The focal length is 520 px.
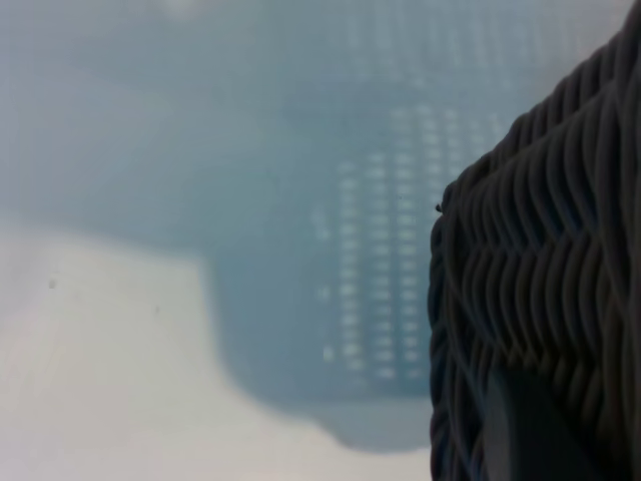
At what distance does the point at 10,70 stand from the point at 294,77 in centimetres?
10.3

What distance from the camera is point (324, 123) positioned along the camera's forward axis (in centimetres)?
21.5

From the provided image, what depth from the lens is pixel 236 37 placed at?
207 mm

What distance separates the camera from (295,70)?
21.4cm

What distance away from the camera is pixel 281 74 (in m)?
0.212

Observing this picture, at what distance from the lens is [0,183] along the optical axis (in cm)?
18.0

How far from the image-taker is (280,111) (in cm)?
21.1

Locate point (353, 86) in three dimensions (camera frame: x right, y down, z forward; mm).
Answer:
(11, -60, 220)

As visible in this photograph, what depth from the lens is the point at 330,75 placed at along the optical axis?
21.8 cm

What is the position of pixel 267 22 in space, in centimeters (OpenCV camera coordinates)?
(-2.4, -8.3, 21.1)

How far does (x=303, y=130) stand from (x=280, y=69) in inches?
1.04

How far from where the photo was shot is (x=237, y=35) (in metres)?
0.207
